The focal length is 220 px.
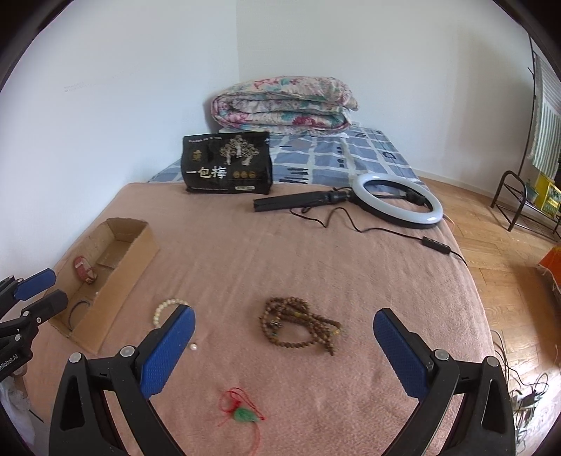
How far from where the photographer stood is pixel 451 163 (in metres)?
1.235

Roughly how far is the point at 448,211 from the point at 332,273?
1.235m

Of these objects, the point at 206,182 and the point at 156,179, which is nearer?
the point at 206,182

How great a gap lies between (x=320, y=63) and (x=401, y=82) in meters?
0.566

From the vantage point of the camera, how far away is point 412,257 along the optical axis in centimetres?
34.4

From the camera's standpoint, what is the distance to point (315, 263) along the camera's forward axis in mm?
346

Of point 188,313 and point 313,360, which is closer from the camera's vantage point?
point 188,313

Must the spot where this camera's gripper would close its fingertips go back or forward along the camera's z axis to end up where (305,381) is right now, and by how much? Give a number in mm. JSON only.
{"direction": "forward", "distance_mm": 78}

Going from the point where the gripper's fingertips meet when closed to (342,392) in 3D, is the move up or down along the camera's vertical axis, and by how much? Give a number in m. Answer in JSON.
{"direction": "down", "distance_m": 0.131}

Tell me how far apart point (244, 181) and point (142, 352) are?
0.474 m

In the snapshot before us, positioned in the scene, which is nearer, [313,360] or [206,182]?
[313,360]

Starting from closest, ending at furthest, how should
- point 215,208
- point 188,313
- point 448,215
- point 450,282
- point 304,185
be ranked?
point 188,313 < point 450,282 < point 215,208 < point 304,185 < point 448,215

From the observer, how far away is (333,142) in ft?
2.956

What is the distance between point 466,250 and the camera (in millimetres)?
802

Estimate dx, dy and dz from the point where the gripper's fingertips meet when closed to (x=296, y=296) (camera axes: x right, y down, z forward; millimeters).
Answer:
(19, 37, 168)

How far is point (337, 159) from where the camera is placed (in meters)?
0.739

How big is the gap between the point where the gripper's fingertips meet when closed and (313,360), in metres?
0.145

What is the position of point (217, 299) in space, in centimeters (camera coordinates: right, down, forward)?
(-9.4, 8.0, 29.7)

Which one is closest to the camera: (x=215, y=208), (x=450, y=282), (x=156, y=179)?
(x=450, y=282)

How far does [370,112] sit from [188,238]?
1437mm

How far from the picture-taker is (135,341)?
0.771 feet

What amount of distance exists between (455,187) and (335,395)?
1875mm

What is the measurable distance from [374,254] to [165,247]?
0.394m

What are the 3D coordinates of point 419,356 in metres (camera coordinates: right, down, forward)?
(0.052, 0.043, 0.061)

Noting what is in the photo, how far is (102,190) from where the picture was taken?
0.500 m

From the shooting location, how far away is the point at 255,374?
216mm

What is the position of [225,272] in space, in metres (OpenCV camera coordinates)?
(-0.091, 0.046, 0.335)
